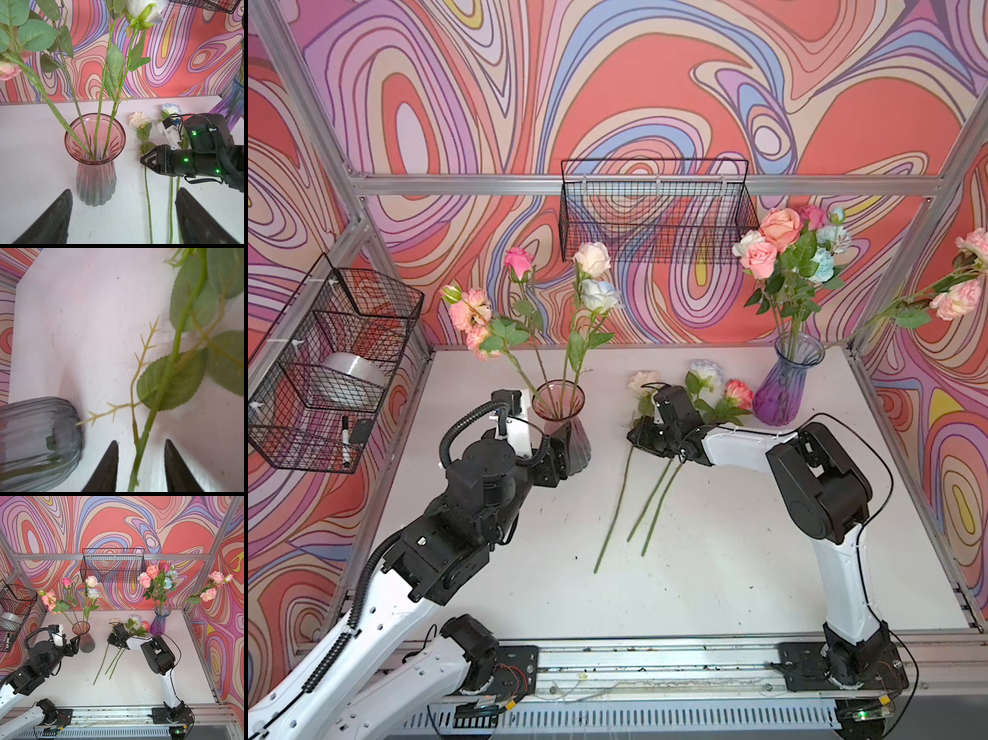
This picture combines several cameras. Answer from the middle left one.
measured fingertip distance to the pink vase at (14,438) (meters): 0.12
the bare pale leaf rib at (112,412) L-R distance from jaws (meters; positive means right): -0.03
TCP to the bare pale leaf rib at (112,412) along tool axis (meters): 0.05
